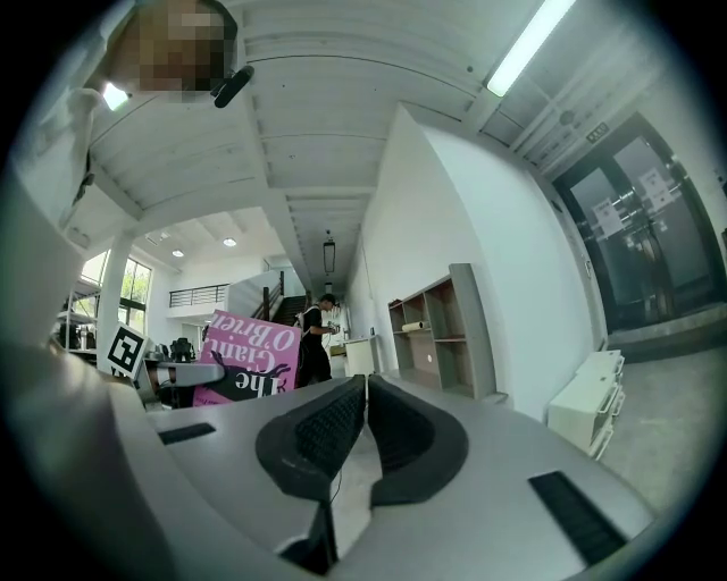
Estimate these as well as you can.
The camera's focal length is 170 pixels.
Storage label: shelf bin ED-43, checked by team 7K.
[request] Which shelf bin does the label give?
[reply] Bin ED-43
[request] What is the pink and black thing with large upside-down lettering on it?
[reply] It looks like a book, with its cover facing the camera upside down.
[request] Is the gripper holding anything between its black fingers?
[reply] No, nothing can be seen held between the black fingers.
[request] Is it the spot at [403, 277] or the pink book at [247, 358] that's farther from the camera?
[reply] the spot at [403, 277]
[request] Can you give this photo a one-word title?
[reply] Workshop
